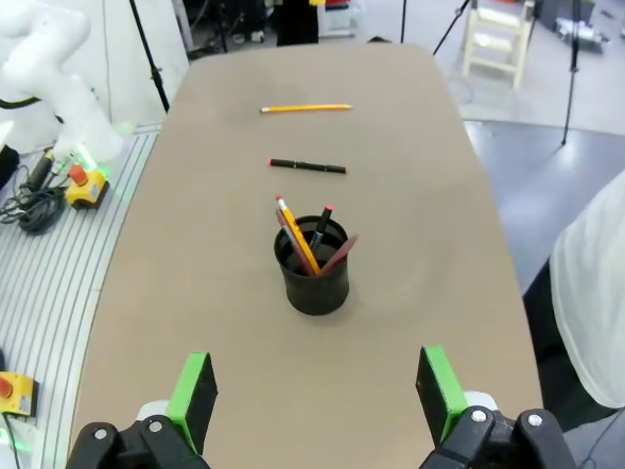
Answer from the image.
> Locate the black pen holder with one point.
(317,294)
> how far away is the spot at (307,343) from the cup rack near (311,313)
can't see any cup rack
